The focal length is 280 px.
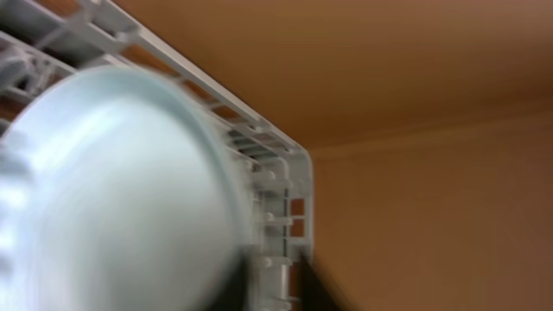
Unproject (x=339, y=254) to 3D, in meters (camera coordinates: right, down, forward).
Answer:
(0.139, 0.212, 0.593)

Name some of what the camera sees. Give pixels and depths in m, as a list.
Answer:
- pale bowl [112,190]: 0.146 m

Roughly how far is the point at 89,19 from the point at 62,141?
0.094m

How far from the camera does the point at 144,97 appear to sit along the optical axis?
129mm

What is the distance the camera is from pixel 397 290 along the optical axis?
1.723ft

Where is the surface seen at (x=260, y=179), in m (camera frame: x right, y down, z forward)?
(-0.021, 0.040, 0.453)

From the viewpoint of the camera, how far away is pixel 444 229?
0.518m

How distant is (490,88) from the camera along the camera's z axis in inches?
17.41

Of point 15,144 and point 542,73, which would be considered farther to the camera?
point 542,73

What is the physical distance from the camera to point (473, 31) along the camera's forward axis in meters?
0.323

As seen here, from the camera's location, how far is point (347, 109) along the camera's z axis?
0.505 metres

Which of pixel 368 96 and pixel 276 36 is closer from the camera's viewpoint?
pixel 276 36

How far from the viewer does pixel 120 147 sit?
0.462ft

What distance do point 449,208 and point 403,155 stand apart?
0.437 ft

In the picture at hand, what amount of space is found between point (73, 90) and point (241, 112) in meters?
0.189

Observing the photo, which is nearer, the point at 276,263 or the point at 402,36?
the point at 402,36

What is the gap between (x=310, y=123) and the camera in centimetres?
55.9

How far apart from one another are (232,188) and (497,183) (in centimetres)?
56.7
